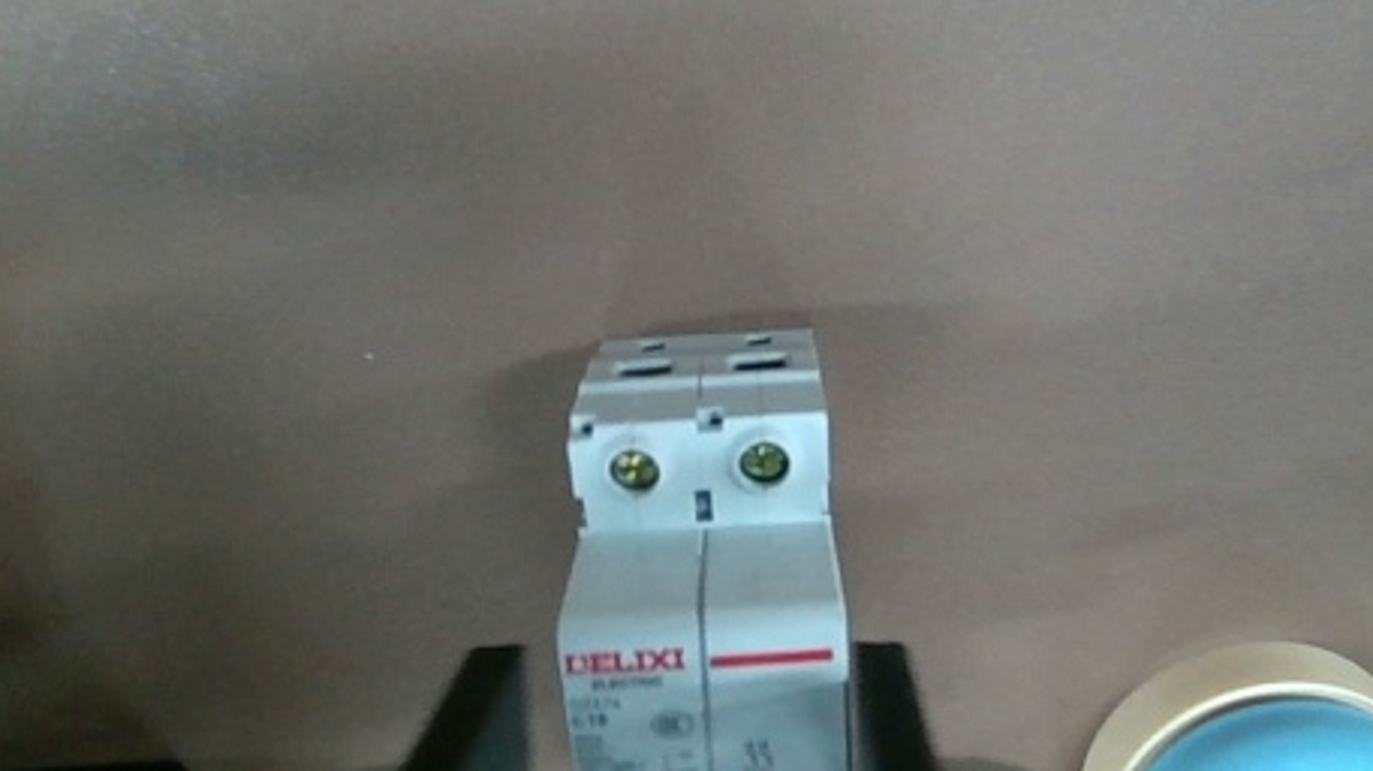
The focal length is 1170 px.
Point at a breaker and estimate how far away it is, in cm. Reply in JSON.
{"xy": [706, 621], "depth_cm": 14.3}
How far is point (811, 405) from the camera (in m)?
0.162
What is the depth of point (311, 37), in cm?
18.4
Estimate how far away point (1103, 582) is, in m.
0.211
